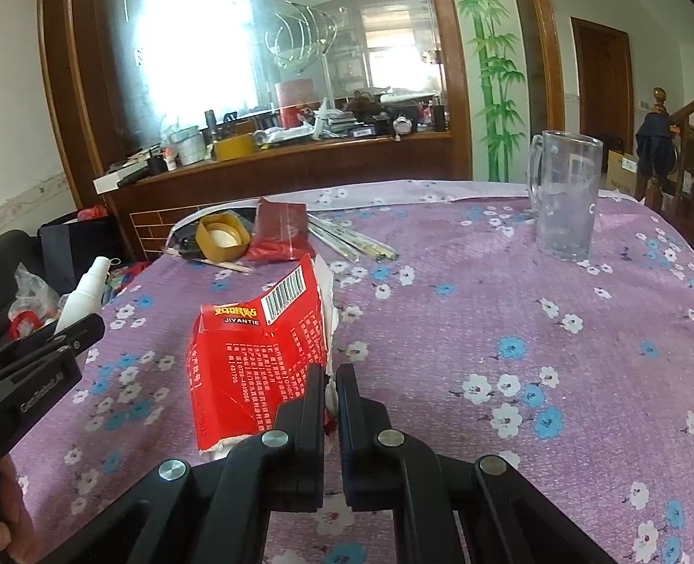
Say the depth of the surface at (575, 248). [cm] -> 34.1 centimetres
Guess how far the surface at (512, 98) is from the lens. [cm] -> 72.6 centimetres
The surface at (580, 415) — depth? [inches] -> 7.0 inches
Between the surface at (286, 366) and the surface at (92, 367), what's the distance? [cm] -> 29.0 centimetres
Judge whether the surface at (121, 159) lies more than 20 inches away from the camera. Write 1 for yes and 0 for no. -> 1
